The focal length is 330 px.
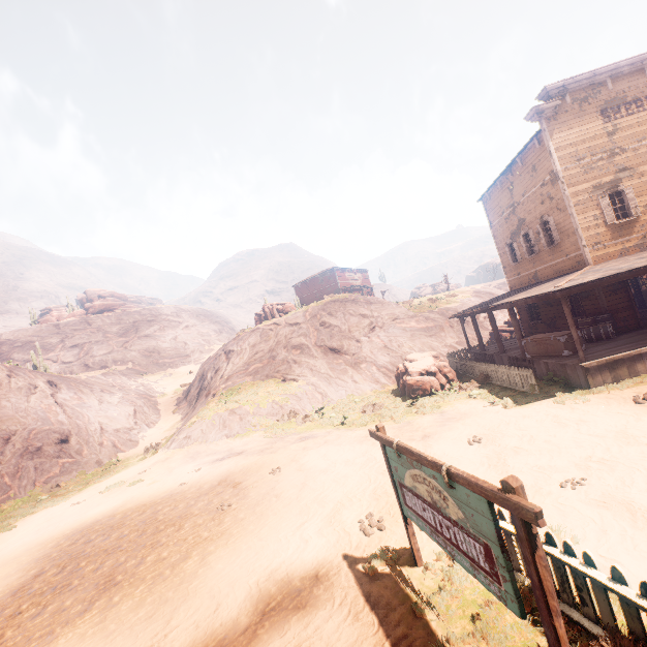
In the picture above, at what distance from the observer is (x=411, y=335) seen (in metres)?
28.1

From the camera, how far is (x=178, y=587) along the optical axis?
6742 mm

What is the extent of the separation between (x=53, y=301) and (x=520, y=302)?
95483 mm

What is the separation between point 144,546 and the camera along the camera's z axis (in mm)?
9118

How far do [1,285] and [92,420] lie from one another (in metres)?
74.8

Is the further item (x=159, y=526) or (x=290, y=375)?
(x=290, y=375)

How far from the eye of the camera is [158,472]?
16.9m

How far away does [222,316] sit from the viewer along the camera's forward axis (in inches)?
2749

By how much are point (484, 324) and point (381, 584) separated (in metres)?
32.7

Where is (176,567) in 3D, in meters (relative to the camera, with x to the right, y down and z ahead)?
(-3.36, 5.59, 7.54)

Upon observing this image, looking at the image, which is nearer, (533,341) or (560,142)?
(533,341)

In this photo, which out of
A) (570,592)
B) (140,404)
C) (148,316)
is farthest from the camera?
(148,316)

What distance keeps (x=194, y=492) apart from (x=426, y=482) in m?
11.1

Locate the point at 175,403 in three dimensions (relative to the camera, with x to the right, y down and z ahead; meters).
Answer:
(-15.36, 8.35, 34.30)

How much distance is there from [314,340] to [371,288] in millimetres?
25296

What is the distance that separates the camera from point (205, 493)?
11.9 m

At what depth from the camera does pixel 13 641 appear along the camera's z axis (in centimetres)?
652

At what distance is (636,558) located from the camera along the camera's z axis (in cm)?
450

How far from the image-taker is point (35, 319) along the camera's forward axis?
198 feet

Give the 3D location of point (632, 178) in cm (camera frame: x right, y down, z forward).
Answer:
(1418, -665, 1515)

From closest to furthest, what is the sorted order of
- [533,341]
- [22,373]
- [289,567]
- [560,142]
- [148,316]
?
[289,567] → [533,341] → [560,142] → [22,373] → [148,316]

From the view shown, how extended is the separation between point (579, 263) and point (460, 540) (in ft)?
55.7

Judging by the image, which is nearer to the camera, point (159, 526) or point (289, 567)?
point (289, 567)
